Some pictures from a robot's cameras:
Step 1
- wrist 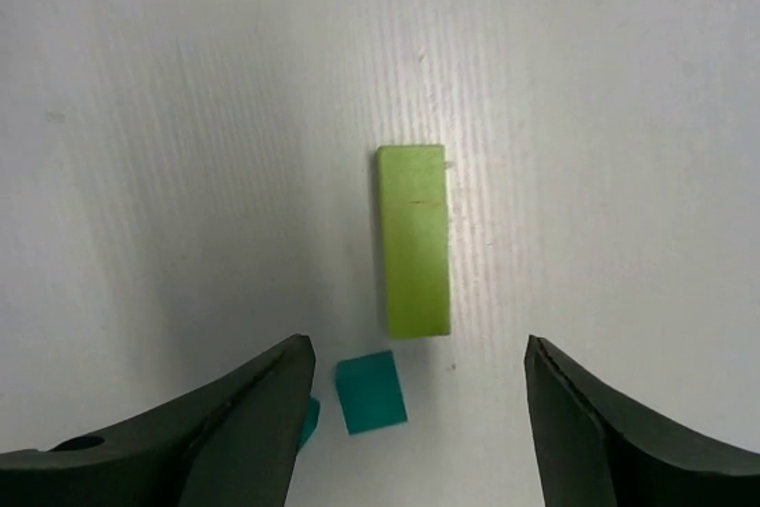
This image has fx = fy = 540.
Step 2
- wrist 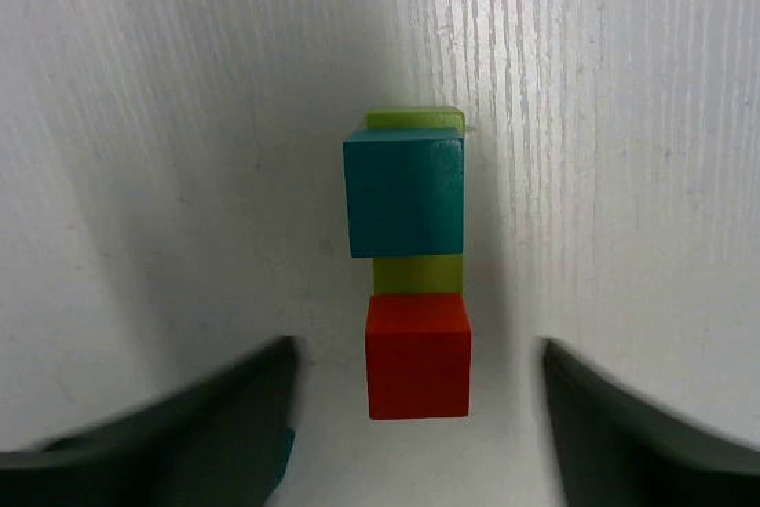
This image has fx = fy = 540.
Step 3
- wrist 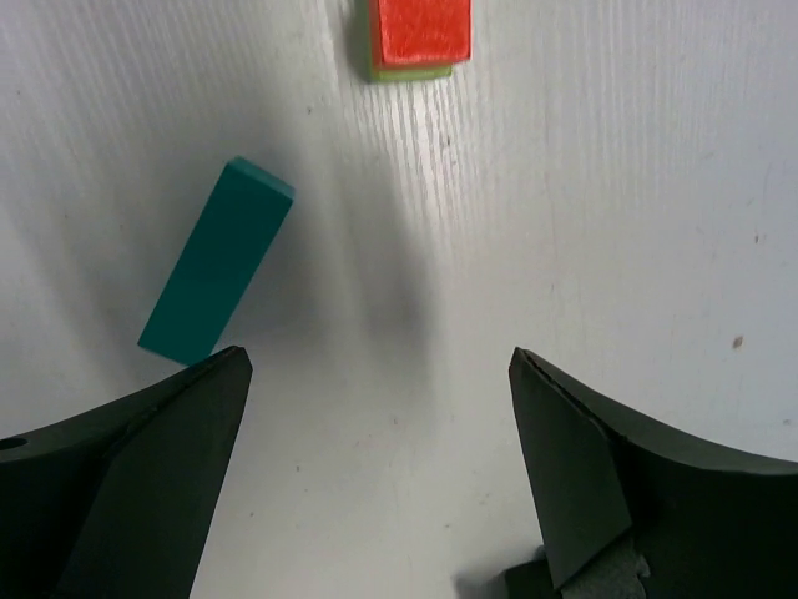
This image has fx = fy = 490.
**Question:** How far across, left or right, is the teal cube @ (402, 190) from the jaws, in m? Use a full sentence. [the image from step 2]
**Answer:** For the fingers to line up with the teal cube @ (402, 190), the hand should shift 0.002 m to the left.

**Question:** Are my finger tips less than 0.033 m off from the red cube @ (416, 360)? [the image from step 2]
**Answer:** Yes.

